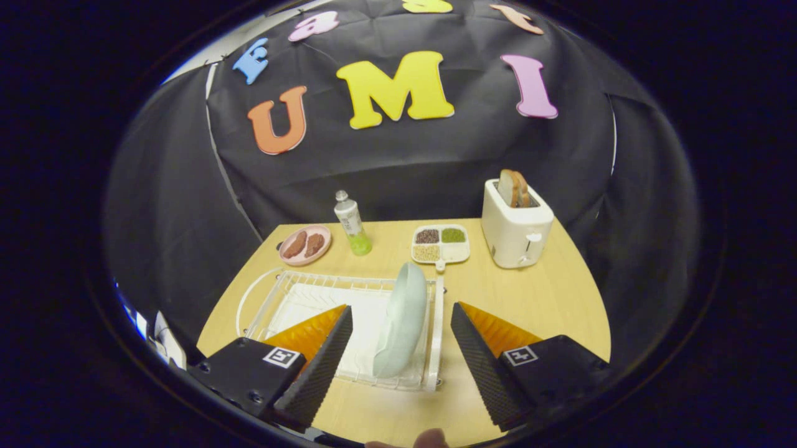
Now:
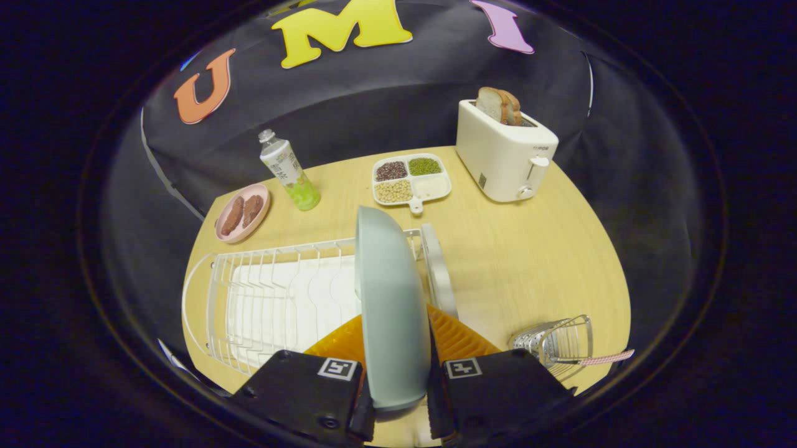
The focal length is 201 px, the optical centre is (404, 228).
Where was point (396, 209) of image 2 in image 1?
[426, 266]
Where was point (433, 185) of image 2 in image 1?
[456, 251]
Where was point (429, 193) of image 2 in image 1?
[452, 257]
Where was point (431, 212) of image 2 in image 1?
[451, 271]
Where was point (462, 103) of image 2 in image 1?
[487, 184]
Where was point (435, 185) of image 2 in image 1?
[458, 251]
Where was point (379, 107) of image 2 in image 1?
[426, 182]
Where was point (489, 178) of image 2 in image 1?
[498, 249]
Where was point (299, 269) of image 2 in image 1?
[345, 294]
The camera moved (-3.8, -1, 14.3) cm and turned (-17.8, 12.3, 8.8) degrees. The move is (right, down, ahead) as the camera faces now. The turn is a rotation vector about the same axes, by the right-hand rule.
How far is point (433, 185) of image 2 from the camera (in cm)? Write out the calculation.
In image 1: (456, 251)
Lens distortion: too large to triangulate
Depth ~ 41.9 cm
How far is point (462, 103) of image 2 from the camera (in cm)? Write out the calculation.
In image 1: (487, 184)
Lens distortion: too large to triangulate
Depth ~ 35.1 cm
